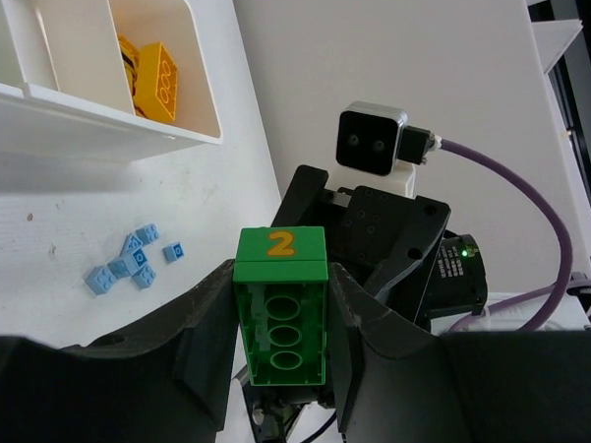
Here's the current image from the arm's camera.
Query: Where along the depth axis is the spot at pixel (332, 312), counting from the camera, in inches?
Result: Approx. 4.6 in.
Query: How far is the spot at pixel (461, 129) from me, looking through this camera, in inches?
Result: Approx. 29.4 in.
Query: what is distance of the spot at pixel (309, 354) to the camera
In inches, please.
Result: Approx. 6.1 in.
